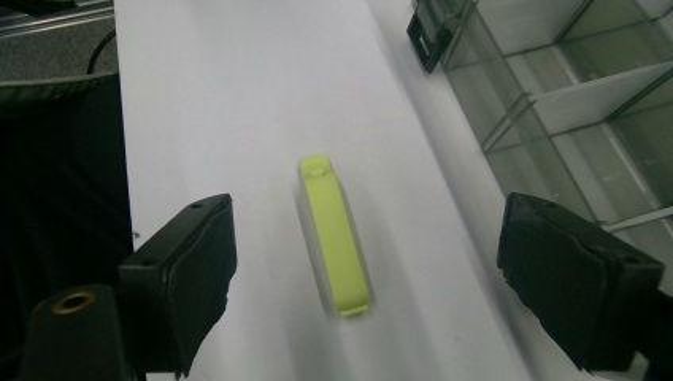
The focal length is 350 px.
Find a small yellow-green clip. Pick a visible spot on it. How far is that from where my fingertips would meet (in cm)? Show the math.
Where the fingertips would meet: at (363, 210), depth ≈ 11.2 cm
Small yellow-green clip: at (349, 288), depth ≈ 13.1 cm
Ahead = object depth - fingertip depth = 13.1 - 11.2 = 1.9 cm
Right of the fingertips ≈ -0.4 cm
Down from the fingertips ≈ 3.1 cm
Total distance = √(ahead² + right² + down²) = √(1.9² + (-0.4)² + 3.1²) = 3.7 cm
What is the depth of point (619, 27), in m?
0.157
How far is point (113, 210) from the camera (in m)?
0.250
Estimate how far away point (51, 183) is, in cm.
24.4
